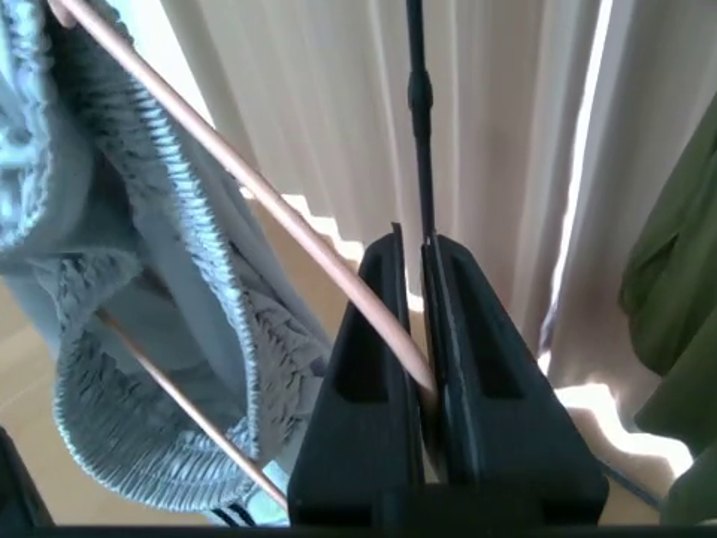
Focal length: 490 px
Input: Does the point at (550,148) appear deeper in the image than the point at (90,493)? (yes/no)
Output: no
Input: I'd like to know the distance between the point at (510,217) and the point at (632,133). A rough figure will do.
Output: 30 cm
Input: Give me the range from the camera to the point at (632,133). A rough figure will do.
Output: 59 cm
